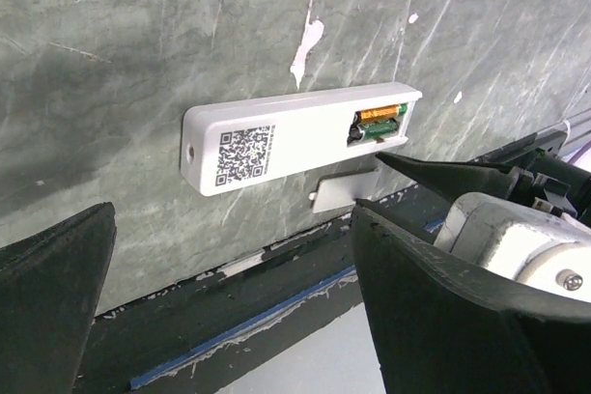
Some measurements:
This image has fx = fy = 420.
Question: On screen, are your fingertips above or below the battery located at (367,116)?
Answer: below

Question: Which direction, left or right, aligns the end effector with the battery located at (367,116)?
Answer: right

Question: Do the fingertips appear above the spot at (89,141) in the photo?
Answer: no

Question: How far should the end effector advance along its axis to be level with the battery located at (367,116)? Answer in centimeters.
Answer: 8.3

